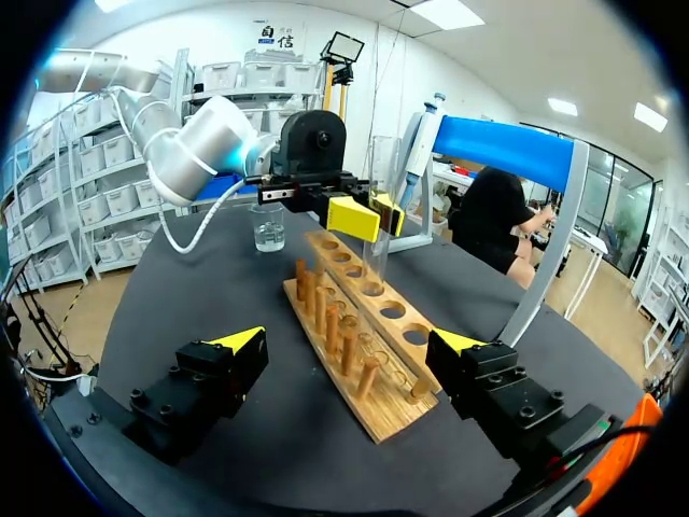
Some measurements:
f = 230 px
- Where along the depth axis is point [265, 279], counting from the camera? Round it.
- 34 cm
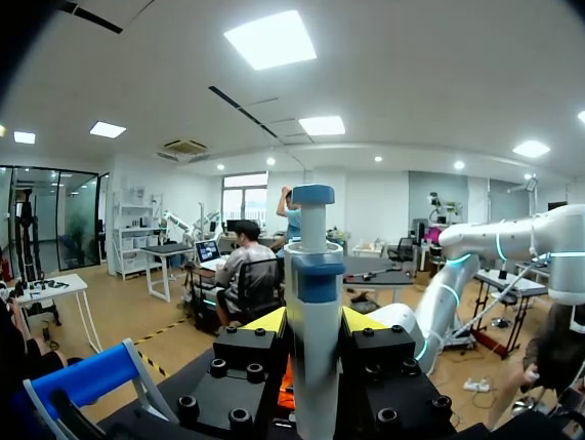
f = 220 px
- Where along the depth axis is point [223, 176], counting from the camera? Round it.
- 613 cm
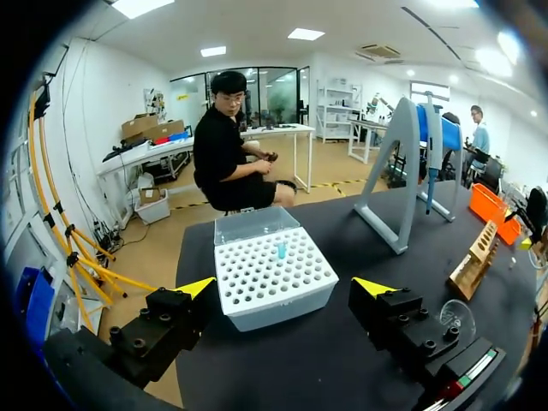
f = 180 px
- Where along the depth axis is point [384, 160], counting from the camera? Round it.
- 30 cm
